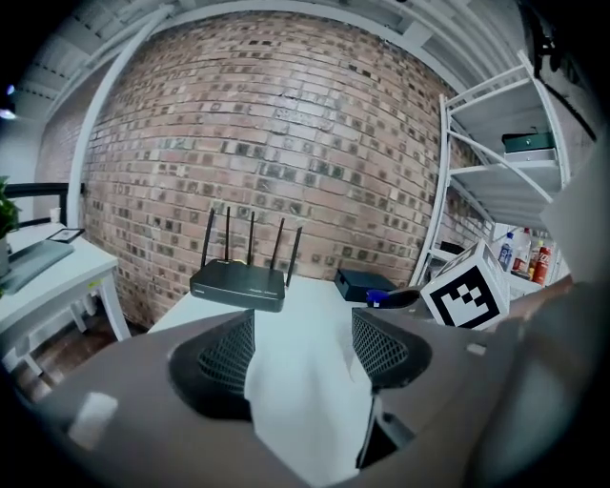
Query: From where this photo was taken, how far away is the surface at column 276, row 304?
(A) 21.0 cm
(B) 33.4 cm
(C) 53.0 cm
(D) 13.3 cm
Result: B
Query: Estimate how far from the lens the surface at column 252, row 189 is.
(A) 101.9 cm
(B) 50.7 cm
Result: B
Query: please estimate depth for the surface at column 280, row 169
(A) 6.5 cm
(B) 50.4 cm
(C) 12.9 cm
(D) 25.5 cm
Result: B
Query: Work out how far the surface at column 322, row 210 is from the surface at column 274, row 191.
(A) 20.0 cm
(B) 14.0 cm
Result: A
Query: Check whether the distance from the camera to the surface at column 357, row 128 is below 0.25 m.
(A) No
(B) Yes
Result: A
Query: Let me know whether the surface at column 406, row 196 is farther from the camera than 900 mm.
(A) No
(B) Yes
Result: A
